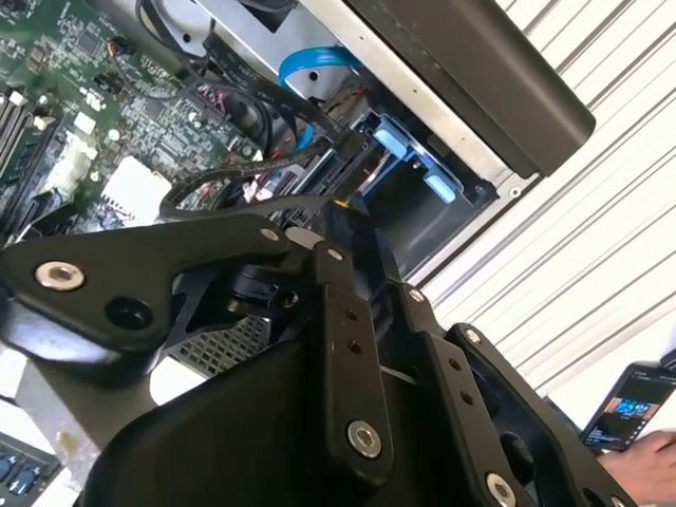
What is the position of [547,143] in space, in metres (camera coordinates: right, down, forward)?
(0.085, -0.044, 0.166)

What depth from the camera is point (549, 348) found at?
41.5cm

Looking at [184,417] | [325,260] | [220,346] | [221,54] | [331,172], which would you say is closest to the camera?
[184,417]

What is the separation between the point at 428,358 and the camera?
9.4 cm

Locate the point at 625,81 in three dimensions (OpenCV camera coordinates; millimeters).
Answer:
(213, -125, 304)

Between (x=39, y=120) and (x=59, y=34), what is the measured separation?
63 mm

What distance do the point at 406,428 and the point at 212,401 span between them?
0.122 ft

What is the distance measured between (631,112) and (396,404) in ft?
1.112

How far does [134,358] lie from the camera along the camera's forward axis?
0.066m

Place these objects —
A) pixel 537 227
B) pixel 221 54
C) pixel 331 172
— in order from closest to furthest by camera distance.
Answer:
pixel 221 54 < pixel 331 172 < pixel 537 227

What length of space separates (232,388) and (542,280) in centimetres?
37.2

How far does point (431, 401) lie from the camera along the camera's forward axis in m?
0.085

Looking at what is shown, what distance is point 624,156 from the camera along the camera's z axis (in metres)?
0.328

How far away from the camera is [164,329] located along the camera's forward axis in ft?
0.230

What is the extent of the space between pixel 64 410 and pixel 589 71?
0.366 metres

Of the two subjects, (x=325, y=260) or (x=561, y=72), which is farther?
(x=561, y=72)

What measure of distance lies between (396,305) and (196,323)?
0.054 m

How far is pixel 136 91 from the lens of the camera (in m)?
0.308

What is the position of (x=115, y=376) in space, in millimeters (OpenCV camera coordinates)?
(-36, 20, 67)

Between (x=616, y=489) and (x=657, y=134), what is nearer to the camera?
(x=616, y=489)

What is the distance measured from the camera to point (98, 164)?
334 mm

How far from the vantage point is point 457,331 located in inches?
4.60
